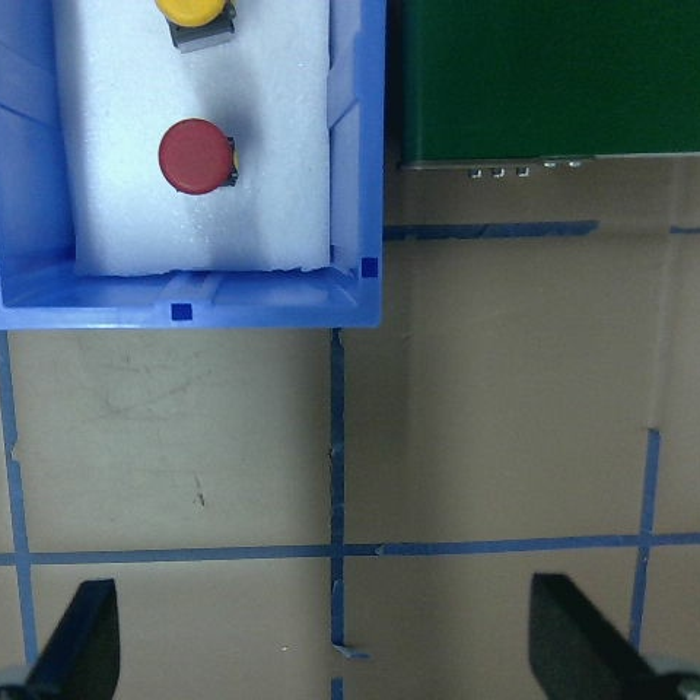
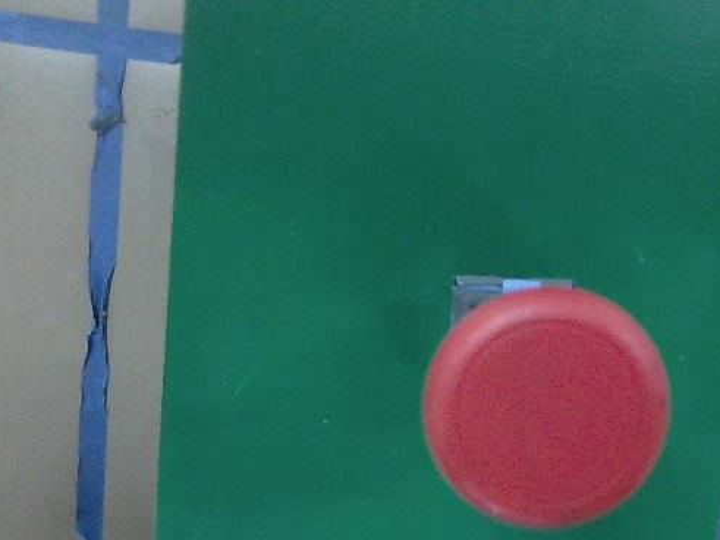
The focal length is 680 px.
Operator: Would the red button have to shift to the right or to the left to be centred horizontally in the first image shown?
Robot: right
